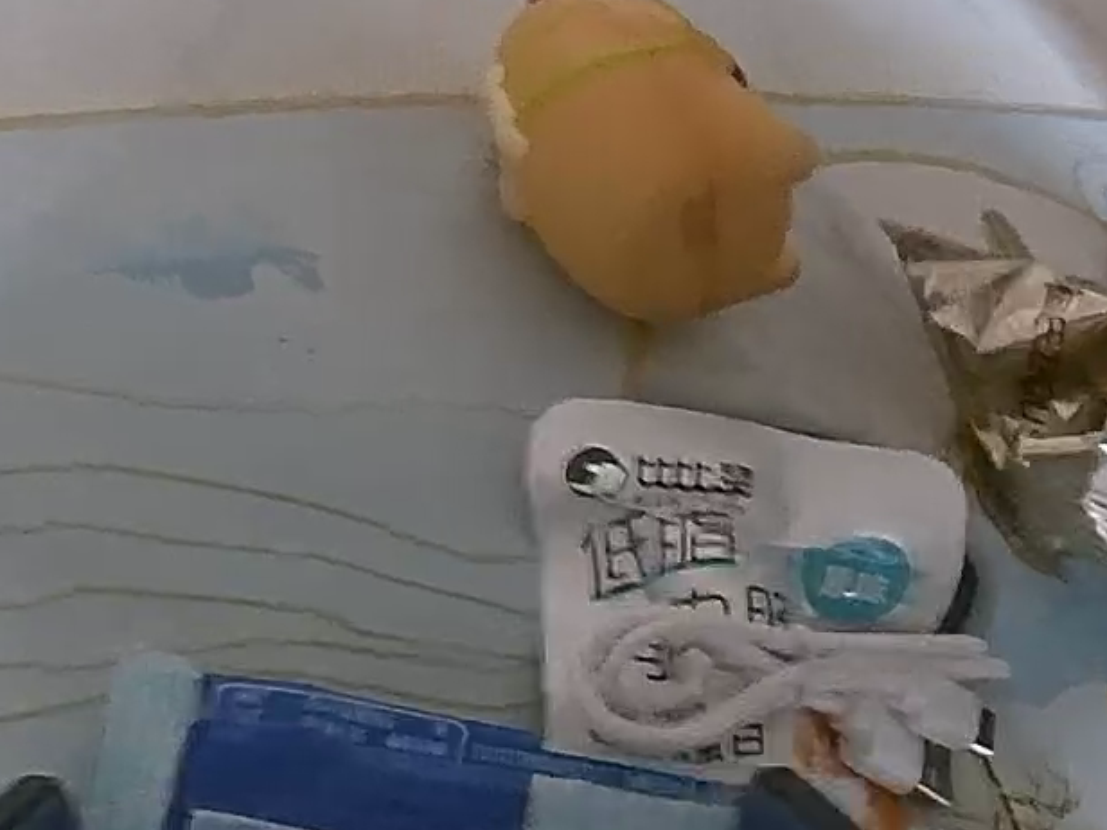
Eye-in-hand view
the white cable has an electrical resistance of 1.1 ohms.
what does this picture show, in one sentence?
an orange-tan plush toy, a white packet with a coiled white cable on it, a blue packet and a crumpled shiny wrapper are spread out on a pale patterned surface.
what depth is the plush toy at pixel x=653, y=164 at
About 8.5 inches.
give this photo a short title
plush toy, cable and packets
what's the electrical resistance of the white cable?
the white cable's resistance is 1.1 ohms.
From this photo, how wide is the plush toy at pixel x=653, y=164?
About 1.9 inches.
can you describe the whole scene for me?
a rounded orange-tan plush toy lies on a pale surface patterned with wavy lines and bluish patches. below it is a white packet with dark chinese characters and a teal circle, with a coiled white cable on top. a blue packet sits at the bottom edge, and a crumpled shiny gold-brown wrapper is over on the right.
